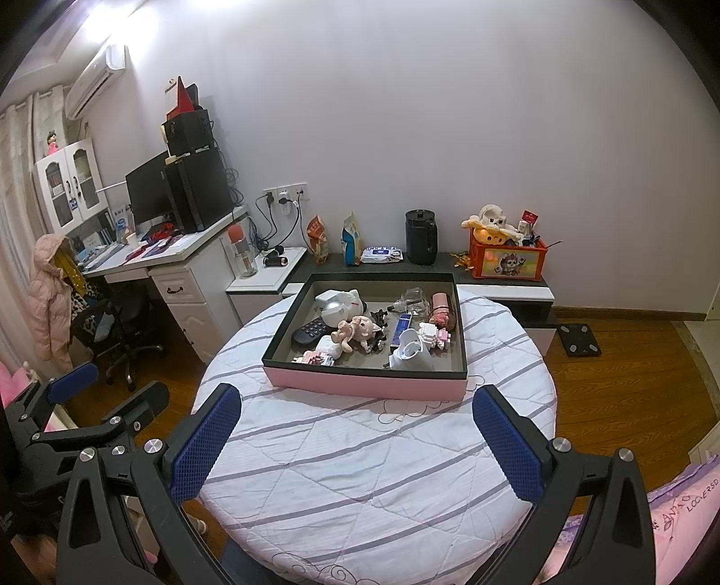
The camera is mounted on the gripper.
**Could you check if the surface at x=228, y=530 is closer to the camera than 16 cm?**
no

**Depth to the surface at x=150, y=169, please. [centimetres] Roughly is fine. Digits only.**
113

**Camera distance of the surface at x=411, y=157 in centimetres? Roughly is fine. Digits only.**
107

